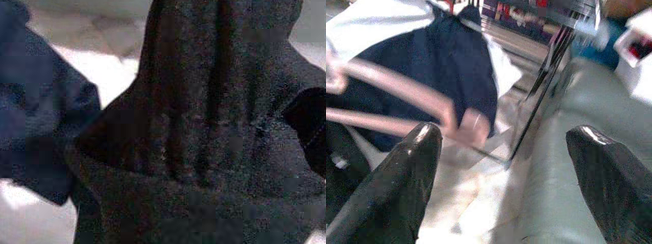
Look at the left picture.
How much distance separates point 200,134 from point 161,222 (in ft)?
0.05

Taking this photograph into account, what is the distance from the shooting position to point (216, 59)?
6.0 centimetres

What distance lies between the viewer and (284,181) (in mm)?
65

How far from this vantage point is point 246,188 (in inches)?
2.45

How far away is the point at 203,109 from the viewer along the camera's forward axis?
0.200ft

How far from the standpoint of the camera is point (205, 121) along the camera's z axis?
0.06 meters

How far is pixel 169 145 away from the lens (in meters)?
0.06

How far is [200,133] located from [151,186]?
0.01 meters

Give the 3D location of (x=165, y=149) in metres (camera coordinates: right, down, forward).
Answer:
(0.000, 0.005, 0.063)

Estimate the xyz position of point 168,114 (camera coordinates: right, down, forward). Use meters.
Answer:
(0.001, -0.001, 0.063)

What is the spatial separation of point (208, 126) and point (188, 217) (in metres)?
0.02

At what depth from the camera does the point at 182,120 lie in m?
0.06

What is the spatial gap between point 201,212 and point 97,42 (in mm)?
868

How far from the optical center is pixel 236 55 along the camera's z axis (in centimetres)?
5.9

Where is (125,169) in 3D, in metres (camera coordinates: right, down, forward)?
(-0.007, 0.009, 0.065)

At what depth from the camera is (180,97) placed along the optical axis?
0.06 metres
